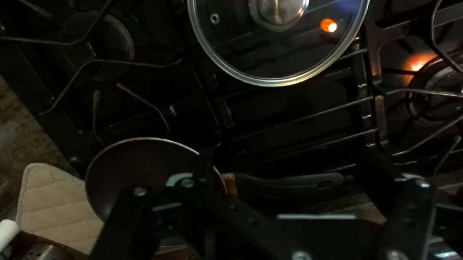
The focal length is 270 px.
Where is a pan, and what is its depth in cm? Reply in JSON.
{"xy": [132, 164], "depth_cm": 38.7}
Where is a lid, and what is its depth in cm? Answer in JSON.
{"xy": [278, 47], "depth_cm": 31.8}
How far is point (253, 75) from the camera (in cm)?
32.7
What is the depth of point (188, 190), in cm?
11.1
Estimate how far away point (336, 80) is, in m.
0.364
